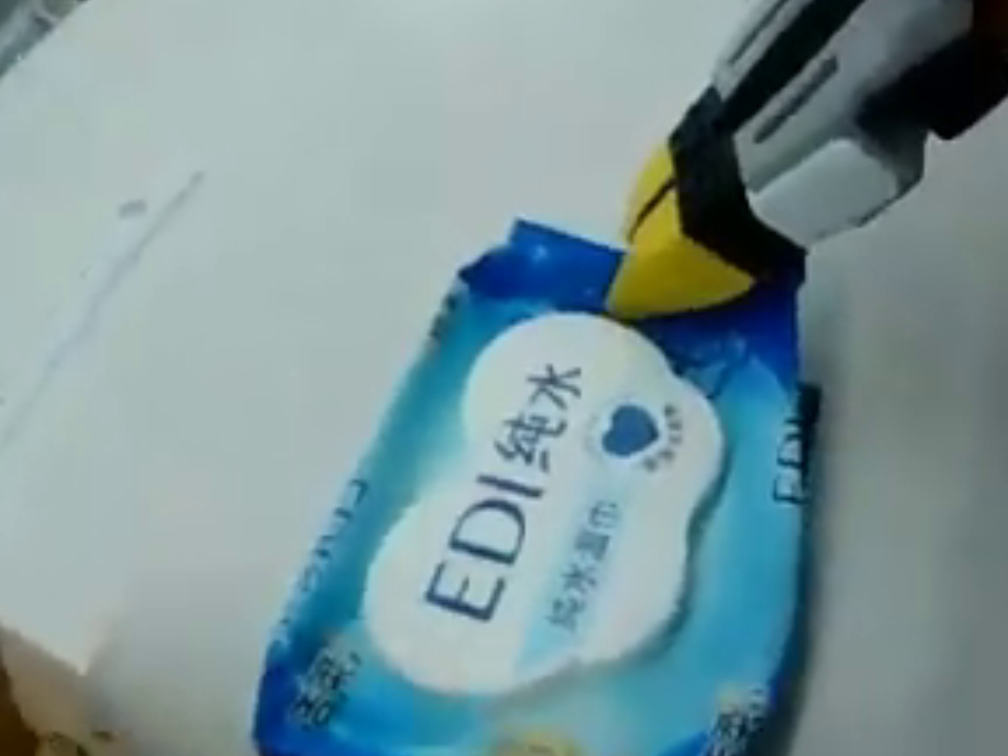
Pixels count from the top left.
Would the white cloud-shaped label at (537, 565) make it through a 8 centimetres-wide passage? yep
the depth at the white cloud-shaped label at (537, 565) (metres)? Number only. 0.170
